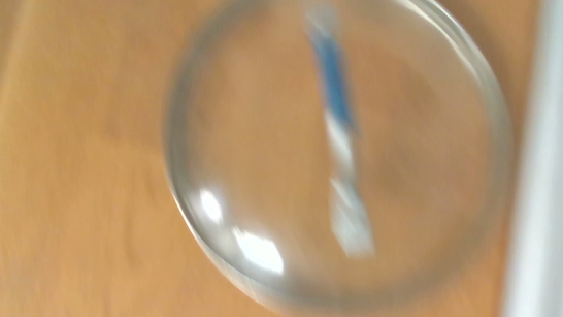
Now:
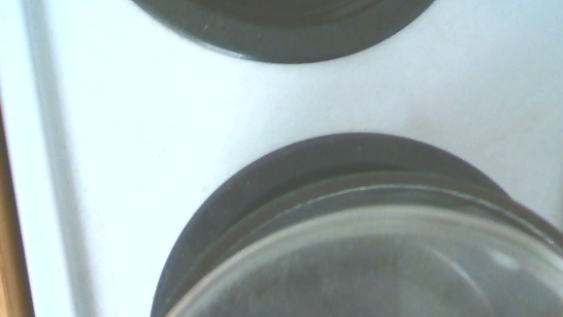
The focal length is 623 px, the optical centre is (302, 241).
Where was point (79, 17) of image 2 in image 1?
out of view
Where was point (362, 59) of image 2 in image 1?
out of view
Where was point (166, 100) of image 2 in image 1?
out of view
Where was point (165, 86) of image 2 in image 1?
out of view
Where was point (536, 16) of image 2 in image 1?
out of view
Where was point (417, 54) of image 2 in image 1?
out of view
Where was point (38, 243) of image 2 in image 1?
[541, 262]
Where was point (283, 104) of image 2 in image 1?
out of view
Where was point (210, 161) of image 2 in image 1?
out of view
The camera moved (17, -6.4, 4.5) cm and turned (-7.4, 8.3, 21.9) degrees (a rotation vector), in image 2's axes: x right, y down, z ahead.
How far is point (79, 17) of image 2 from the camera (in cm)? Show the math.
In image 1: out of view, so can't triangulate
Depth ≈ 26.1 cm
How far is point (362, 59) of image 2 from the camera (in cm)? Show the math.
In image 1: out of view, so can't triangulate
Depth ≈ 27.5 cm
